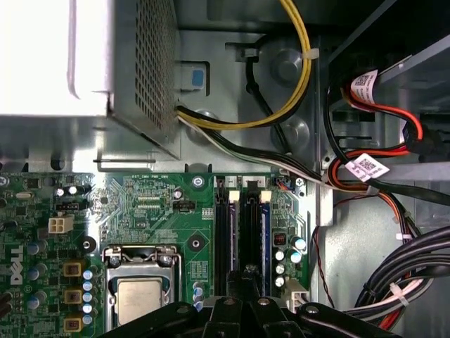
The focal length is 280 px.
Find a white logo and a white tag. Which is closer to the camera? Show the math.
White logo: at (16, 260), depth ~ 18.9 cm
White tag: at (361, 87), depth ~ 14.9 cm
Compare the depths: 14.9 < 18.9
Closer to the camera: white tag
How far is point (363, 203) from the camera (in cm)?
22.2
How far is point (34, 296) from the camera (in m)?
0.187
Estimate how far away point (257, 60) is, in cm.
21.4
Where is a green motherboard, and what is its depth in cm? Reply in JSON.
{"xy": [80, 234], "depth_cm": 19.2}
